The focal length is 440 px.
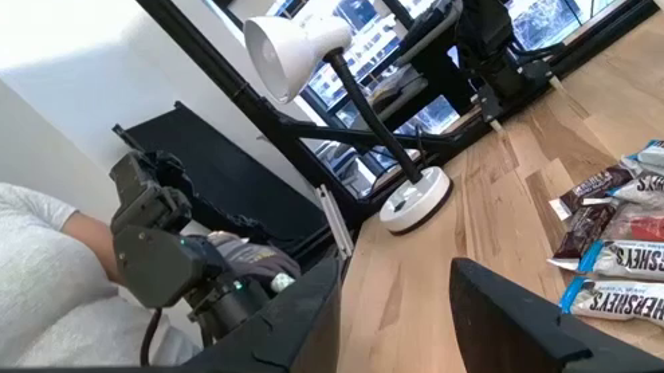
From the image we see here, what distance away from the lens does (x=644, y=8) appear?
23.85 inches

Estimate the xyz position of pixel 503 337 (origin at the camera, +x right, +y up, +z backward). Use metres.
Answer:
(0.030, -0.026, -0.073)

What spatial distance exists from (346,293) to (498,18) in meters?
0.449

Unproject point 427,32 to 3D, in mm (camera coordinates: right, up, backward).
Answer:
(247, 394, -1126)

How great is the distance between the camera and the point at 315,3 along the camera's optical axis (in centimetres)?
270.2

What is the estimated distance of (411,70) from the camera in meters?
1.253

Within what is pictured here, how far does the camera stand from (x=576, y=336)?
64mm

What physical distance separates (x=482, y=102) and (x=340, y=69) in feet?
0.843

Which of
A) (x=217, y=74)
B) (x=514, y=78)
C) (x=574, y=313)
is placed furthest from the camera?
(x=217, y=74)

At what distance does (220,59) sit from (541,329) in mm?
763

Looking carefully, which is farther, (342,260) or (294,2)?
(294,2)

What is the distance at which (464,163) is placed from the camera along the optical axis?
0.694m

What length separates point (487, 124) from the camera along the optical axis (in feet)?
2.282

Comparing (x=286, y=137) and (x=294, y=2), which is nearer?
(x=286, y=137)

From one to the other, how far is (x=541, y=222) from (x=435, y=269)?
5.36 inches

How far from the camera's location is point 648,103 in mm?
435

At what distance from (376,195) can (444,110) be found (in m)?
0.472

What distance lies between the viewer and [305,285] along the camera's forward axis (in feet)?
0.289

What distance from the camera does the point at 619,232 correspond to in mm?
322

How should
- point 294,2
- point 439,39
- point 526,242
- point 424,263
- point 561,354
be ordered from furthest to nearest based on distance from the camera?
point 294,2 → point 439,39 → point 424,263 → point 526,242 → point 561,354

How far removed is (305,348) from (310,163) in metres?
0.759

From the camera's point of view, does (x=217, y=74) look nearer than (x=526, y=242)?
No

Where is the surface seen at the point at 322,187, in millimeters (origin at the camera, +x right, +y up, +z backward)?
(-16, -2, -833)
